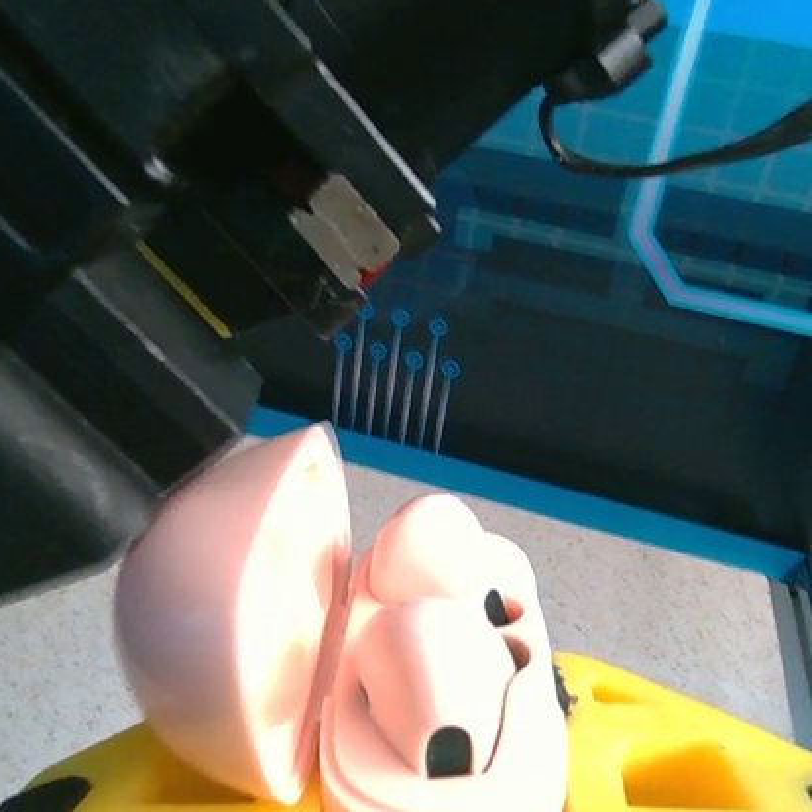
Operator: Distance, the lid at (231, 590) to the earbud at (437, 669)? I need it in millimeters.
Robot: 17 millimeters.
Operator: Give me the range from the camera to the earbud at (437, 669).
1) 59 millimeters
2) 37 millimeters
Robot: 1) 59 millimeters
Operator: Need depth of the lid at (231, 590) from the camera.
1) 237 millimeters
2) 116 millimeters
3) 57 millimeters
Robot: 3) 57 millimeters
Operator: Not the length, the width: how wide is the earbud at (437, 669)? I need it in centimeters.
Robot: 1.2 centimeters.
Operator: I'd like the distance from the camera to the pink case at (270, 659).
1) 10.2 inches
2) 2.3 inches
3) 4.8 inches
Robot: 2) 2.3 inches
